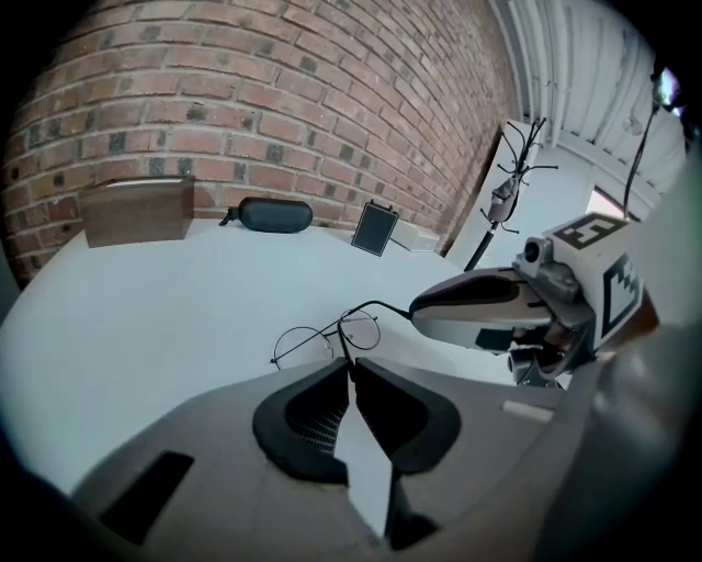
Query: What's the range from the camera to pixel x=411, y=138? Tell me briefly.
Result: 48.7 cm.
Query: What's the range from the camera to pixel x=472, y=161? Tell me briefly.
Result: 80.7 cm.
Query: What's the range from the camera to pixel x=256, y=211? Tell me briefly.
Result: 28.9 cm.
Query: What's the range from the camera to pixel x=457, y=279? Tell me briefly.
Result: 13.9 cm.
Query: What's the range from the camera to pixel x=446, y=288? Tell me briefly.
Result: 13.3 cm.
